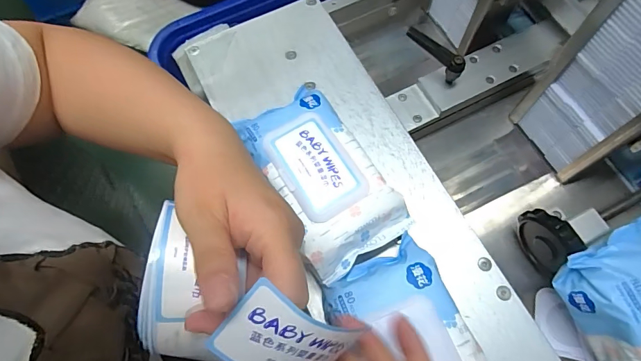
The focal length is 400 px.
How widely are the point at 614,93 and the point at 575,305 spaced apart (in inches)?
7.35

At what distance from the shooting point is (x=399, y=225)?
0.36 metres

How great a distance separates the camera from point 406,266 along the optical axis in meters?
0.32

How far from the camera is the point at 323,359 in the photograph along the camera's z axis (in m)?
0.21

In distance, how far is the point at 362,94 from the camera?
0.45 meters

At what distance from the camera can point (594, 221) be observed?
380 millimetres

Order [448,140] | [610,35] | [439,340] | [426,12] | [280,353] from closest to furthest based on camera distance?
1. [280,353]
2. [439,340]
3. [610,35]
4. [448,140]
5. [426,12]

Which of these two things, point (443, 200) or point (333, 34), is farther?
point (333, 34)

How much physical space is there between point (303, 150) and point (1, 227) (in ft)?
0.71

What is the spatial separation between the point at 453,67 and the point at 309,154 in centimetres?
19.2

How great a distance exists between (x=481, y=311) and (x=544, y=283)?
0.299 ft

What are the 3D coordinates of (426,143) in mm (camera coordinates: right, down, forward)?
(127, -44, 476)

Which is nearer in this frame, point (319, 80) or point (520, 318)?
point (520, 318)

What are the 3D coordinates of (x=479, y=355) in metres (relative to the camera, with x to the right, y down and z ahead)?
(0.118, 0.131, 0.297)

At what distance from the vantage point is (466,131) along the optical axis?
478 mm

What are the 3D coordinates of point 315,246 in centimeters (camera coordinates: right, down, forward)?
(-0.4, 5.5, 33.4)

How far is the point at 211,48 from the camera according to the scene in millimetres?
481

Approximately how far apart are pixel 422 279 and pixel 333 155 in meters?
0.13

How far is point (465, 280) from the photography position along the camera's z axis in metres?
0.38

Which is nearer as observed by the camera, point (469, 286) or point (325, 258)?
point (325, 258)

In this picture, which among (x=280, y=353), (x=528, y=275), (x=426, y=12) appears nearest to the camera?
(x=280, y=353)

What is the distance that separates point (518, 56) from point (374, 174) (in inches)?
10.09

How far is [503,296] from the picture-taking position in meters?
0.37
